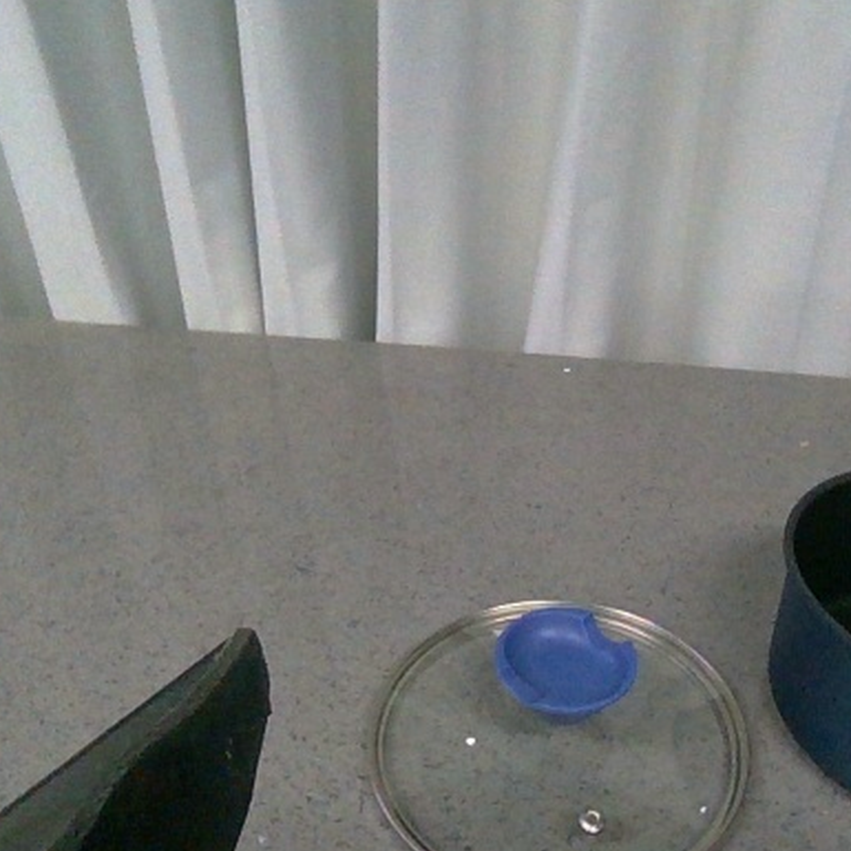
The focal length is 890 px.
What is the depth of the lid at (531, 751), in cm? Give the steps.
True size: about 16.6 cm
Endpoints: (374, 738), (746, 770)
Apparent size = sqrt((746 - 374)^2 + (770 - 738)^2) = 373 px
Depth = focal length * true size / apparent size = 890 * 16.6 / 373 = 39.6 cm
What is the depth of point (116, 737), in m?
0.08
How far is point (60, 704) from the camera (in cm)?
41.6
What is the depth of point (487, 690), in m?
0.43
